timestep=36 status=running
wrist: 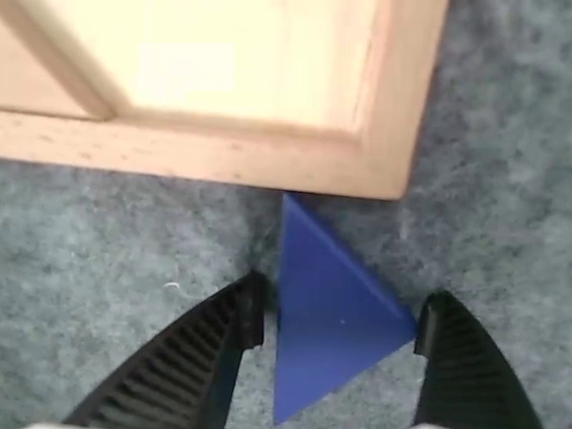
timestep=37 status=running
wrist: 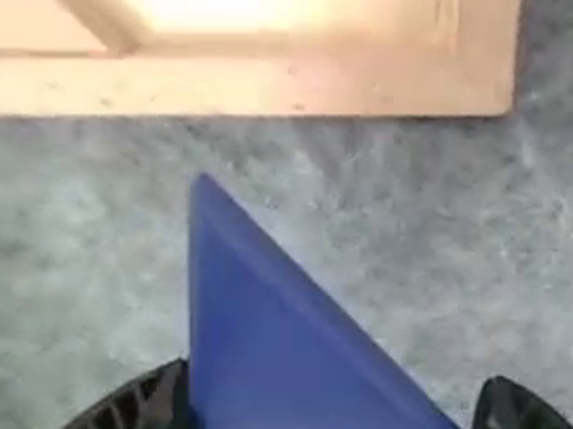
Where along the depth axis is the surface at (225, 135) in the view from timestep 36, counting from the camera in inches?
Depth: 4.0 inches.
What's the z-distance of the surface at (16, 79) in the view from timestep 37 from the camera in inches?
6.4 inches.
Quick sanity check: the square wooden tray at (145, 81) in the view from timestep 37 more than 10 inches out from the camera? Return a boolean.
False
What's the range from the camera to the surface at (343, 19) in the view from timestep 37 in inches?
Around 6.5 inches.
